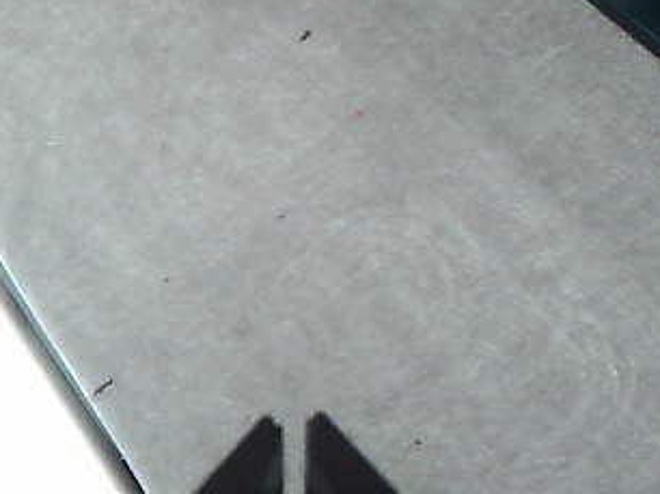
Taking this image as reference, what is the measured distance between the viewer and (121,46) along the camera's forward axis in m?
0.406

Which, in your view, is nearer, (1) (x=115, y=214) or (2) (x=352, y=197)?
(2) (x=352, y=197)

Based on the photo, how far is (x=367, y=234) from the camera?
0.352 m

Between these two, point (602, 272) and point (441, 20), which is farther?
point (441, 20)

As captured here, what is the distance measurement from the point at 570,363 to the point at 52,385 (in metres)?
0.187

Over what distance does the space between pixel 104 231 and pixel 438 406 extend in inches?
5.81

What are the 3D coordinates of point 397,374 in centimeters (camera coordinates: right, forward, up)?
(2.3, 33.3, -4.3)

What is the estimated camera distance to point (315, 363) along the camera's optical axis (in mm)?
342

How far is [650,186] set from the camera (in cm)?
33.4

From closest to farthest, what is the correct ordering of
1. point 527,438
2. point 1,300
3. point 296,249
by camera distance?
point 527,438 → point 296,249 → point 1,300

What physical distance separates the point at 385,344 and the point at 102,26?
18.8 centimetres

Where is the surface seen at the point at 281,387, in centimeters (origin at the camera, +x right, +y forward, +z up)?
(-1.7, 34.2, -4.9)

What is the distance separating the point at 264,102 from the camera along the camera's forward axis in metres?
0.380

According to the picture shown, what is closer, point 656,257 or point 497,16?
point 656,257

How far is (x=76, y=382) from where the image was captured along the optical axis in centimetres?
36.3

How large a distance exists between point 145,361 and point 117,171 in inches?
3.15

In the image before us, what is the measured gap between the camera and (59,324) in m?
0.371

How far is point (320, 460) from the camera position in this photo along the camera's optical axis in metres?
0.108

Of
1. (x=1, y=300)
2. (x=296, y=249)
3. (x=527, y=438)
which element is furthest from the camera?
(x=1, y=300)

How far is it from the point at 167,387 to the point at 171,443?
2.0 centimetres

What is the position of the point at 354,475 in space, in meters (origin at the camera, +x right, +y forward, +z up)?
(0.003, 0.105, -0.024)

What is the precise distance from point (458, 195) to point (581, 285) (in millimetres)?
53

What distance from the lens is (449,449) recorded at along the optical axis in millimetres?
322
